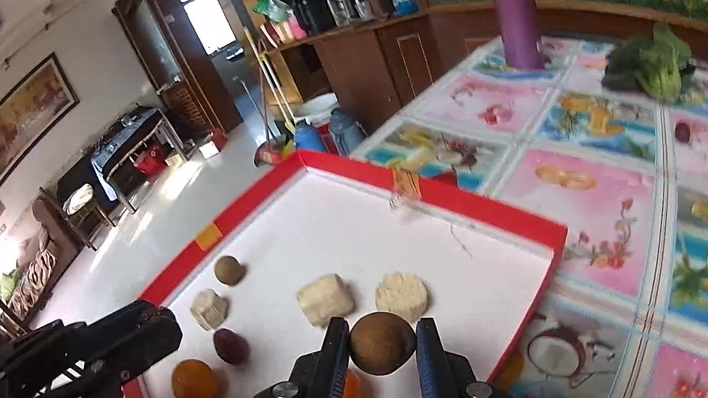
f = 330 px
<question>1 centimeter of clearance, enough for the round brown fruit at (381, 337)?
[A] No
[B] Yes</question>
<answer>A</answer>
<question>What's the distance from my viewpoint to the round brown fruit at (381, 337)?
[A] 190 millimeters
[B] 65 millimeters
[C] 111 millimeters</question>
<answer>C</answer>
